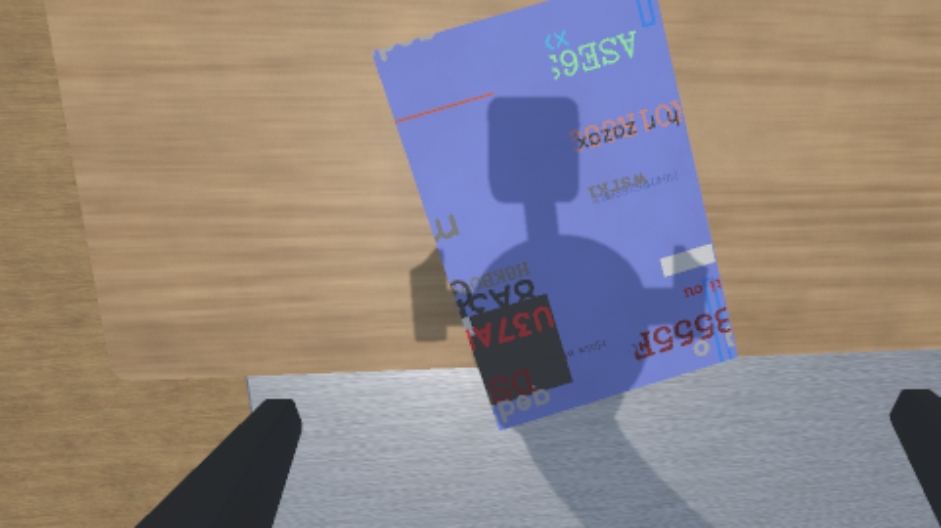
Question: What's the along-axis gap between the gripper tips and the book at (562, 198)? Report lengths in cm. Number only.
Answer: 19.5

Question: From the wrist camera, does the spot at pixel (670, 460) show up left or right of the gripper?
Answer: right

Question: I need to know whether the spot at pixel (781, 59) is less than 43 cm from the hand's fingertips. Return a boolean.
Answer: true

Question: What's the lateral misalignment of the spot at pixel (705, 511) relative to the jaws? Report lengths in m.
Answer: right 0.085

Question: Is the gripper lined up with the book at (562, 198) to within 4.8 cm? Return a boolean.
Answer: false

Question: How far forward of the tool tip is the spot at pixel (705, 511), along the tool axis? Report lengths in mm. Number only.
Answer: 132

